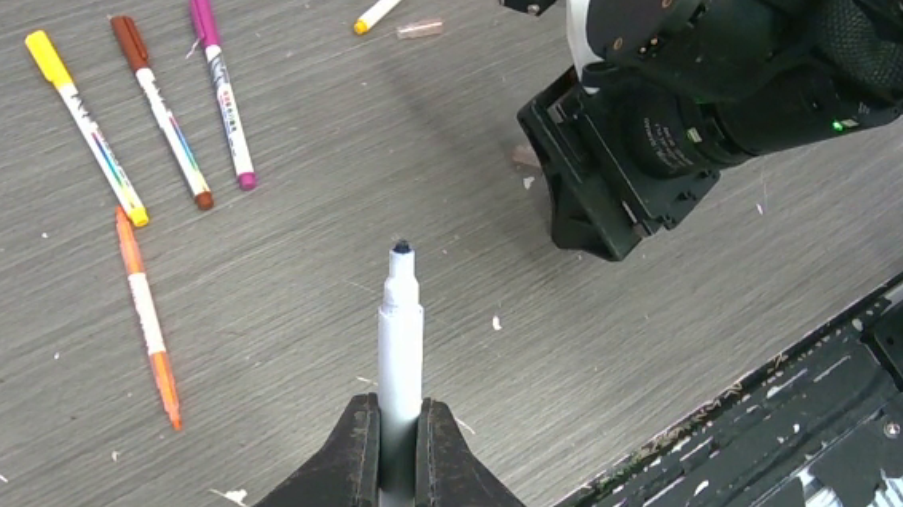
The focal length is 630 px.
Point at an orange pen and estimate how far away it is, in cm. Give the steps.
Pixel: (131, 251)
Edge pixels: (117, 207), (178, 427)
Apparent span = √((178 - 117)² + (427 - 207)²) = 228 px
Physical span ≈ 13.6 cm
Depth = focal length × physical span / apparent span = 630 × 13.6 / 228 = 37.6 cm
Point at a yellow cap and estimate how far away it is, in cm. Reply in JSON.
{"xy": [42, 50], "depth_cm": 37.6}
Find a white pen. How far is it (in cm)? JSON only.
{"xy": [399, 314], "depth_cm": 11.9}
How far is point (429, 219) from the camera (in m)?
0.41
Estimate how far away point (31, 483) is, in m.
0.33
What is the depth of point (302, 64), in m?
0.42
